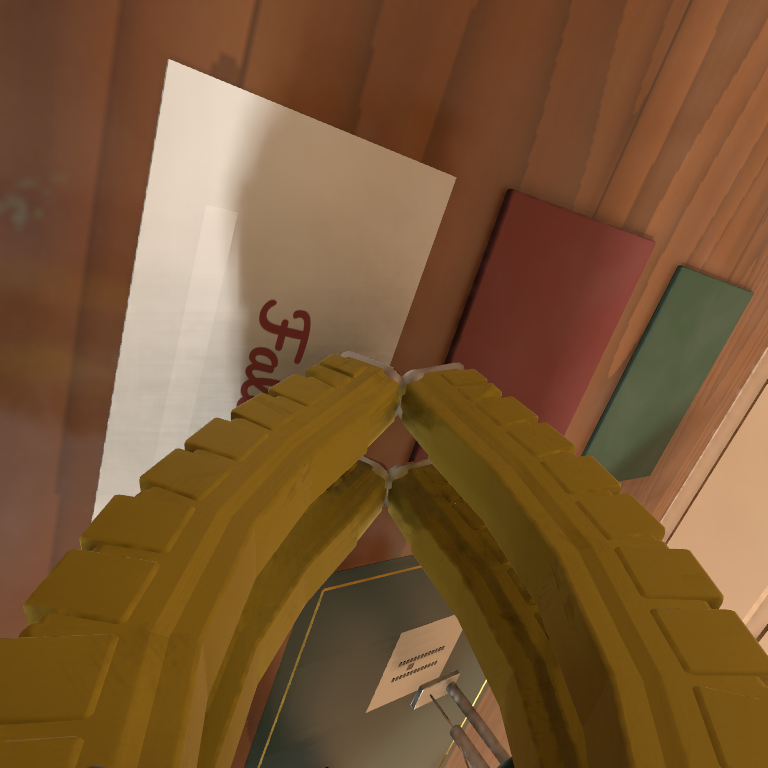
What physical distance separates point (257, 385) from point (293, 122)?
0.064 m

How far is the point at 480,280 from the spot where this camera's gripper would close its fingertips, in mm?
57

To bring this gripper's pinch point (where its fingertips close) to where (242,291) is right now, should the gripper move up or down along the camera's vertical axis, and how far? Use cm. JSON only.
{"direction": "up", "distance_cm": 3.6}

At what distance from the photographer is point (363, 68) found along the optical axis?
4.65 inches

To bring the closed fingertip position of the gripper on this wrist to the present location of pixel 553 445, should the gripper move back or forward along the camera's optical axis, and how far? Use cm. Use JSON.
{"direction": "back", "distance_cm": 3.8}

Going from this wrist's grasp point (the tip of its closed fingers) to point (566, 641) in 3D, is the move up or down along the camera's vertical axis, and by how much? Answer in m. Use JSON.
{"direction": "down", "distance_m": 0.024}

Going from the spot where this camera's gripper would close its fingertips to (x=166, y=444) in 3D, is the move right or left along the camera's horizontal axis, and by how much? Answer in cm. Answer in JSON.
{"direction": "left", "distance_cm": 5.7}

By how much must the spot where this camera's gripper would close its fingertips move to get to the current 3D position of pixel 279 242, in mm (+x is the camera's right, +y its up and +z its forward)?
(-27, 47, -21)

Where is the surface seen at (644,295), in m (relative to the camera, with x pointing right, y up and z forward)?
(0.113, 0.038, 0.231)

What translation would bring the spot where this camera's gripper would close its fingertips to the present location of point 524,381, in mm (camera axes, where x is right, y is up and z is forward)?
(51, 15, 59)

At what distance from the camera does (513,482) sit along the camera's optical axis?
99mm

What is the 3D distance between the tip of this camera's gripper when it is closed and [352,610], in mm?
107

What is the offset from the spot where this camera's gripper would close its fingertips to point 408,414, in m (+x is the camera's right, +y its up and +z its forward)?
(0.003, 0.007, -0.016)

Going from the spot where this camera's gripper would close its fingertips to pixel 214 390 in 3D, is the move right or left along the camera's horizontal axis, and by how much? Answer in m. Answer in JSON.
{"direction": "left", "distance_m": 0.045}

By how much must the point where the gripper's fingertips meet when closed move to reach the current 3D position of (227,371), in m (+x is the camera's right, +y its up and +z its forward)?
(-0.042, 0.017, -0.013)

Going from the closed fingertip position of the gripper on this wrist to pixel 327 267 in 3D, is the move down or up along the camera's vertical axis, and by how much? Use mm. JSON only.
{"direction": "up", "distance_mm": 44}

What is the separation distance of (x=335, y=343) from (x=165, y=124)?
0.067m

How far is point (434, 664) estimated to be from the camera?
0.286 m

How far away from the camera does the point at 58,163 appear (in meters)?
0.096

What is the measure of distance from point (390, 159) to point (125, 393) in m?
0.084
